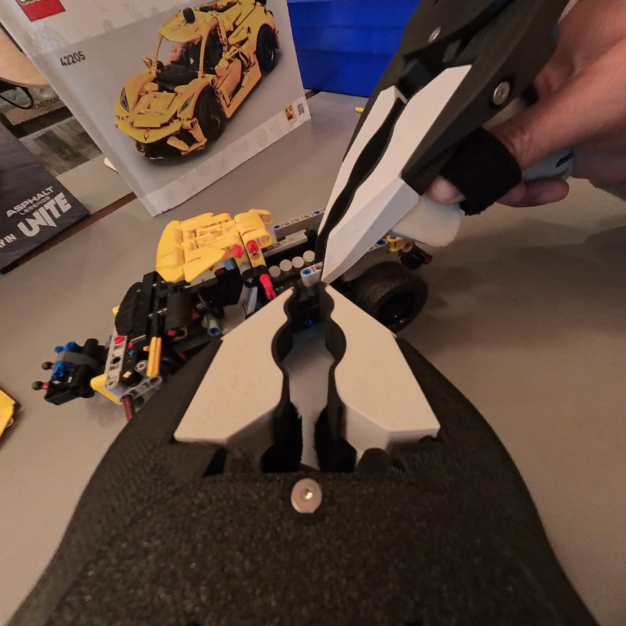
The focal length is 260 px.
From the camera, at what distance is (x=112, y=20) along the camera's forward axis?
0.211 metres

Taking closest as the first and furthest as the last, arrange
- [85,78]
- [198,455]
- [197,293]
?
[198,455]
[197,293]
[85,78]

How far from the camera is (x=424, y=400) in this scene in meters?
0.073

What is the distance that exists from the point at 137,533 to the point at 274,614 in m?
0.026

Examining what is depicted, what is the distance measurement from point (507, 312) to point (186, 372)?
0.204m

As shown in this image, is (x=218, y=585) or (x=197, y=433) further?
(x=197, y=433)

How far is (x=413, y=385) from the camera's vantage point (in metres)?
0.077

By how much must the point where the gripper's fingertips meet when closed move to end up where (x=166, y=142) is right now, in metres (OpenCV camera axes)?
(-0.153, -0.163, 0.121)

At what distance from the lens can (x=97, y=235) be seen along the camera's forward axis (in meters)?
0.298

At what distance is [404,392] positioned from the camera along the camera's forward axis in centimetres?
7.5

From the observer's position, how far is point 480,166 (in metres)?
0.107

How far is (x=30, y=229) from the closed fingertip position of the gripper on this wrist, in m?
0.340

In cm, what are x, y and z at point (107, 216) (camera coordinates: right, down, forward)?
(-24.8, -11.6, 31.6)

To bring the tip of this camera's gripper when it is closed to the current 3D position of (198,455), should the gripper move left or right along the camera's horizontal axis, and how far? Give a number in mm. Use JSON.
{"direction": "left", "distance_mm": 26}

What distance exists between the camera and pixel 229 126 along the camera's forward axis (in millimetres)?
314

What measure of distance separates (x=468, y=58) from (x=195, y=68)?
11.41 inches

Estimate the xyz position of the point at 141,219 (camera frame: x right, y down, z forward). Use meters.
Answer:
(-0.199, -0.109, 0.305)

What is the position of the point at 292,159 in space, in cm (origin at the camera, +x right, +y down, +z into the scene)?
(-2.6, -19.6, 33.5)

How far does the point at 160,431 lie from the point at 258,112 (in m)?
0.392

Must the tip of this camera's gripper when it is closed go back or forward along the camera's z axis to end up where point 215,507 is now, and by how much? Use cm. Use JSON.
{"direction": "back", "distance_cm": 10.5}

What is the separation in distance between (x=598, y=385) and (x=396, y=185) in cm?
16.7

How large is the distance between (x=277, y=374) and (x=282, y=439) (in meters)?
0.095

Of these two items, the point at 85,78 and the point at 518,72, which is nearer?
the point at 518,72

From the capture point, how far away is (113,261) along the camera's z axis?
0.885ft

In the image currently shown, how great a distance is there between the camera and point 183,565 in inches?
1.63

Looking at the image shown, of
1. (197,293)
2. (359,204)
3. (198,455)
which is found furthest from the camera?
(197,293)

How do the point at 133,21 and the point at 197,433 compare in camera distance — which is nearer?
the point at 197,433
